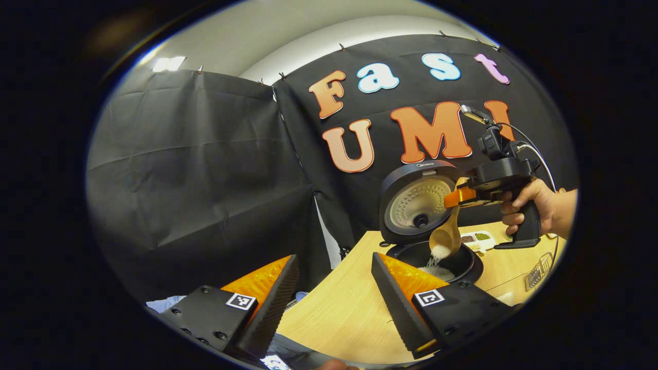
Input: Estimate the camera's range to the spot at pixel (x=266, y=72). (in inches) Reply in plain English.
Output: The depth of the spot at pixel (x=266, y=72) is 41.7 inches.
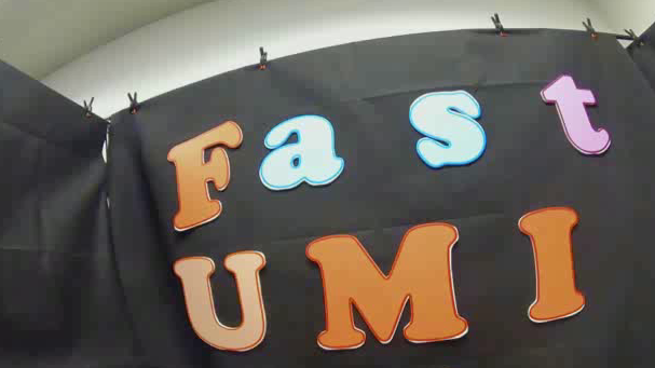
Input: Estimate the camera's range to the spot at pixel (x=235, y=171). (in inches) Reply in plain English.
Output: The depth of the spot at pixel (x=235, y=171) is 36.8 inches.
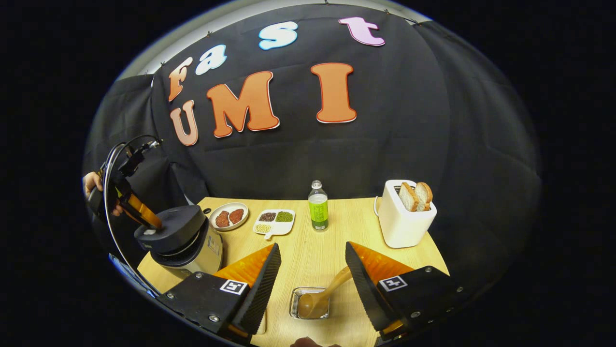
Input: Estimate the camera's range to the spot at pixel (x=214, y=117). (in inches) Reply in plain English.
Output: The depth of the spot at pixel (x=214, y=117) is 23.5 inches.
